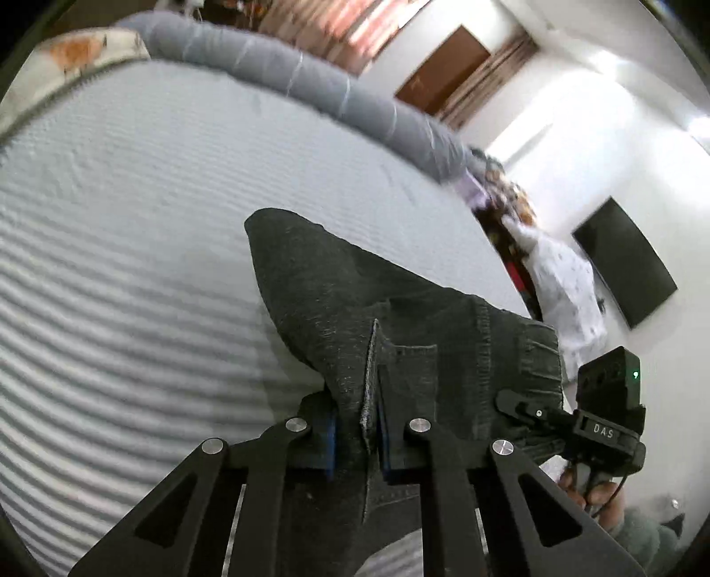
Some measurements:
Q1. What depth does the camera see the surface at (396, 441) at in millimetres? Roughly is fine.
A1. Approximately 73 millimetres.

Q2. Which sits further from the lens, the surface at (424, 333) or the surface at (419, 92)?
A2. Farther: the surface at (419, 92)

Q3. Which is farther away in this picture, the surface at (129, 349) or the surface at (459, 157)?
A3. Farther: the surface at (459, 157)

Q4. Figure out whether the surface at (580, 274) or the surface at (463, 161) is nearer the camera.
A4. The nearer one is the surface at (463, 161).

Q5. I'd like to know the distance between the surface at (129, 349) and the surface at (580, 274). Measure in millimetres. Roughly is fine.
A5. approx 2225 millimetres

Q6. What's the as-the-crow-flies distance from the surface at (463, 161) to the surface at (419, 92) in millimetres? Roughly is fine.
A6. ~2852 millimetres

